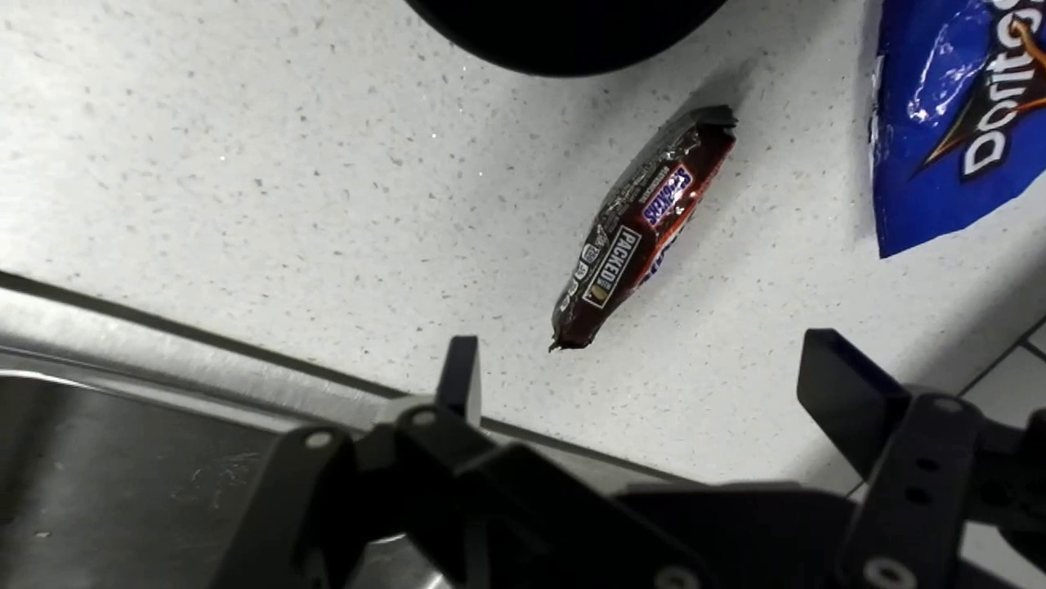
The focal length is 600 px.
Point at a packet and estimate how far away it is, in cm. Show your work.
Pixel: (645, 220)
Edge pixels: (560, 347), (711, 106)
Span in the image = √((711 - 560)² + (347 - 106)²) = 284 px
Physical span ≈ 11.6 cm
Depth = focal length × physical span / span in the image = 600 × 11.6 / 284 = 24.5 cm
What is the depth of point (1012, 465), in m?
0.111
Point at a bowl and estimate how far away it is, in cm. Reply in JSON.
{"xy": [567, 33], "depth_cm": 16.6}
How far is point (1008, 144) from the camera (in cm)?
25.8
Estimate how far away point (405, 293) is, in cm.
26.0
